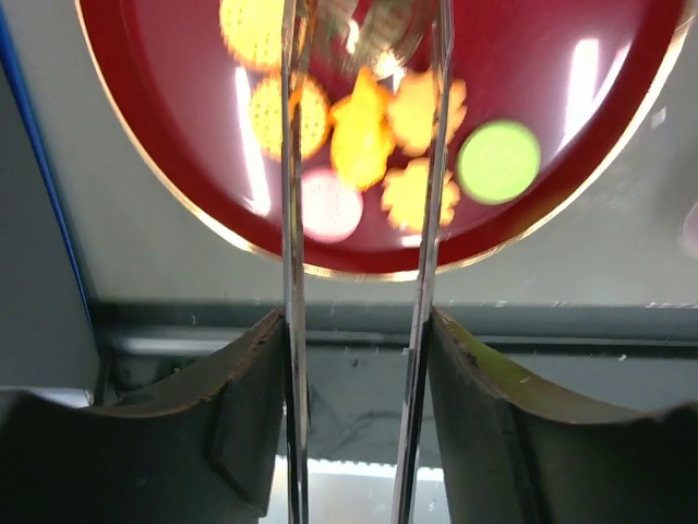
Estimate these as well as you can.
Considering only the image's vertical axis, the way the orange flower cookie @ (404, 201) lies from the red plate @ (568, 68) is down.
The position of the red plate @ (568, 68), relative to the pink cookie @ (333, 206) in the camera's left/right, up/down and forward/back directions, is 12.6cm right, 6.8cm up and 4.4cm back.
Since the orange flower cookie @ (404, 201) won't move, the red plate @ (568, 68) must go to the left in the image to meet it.
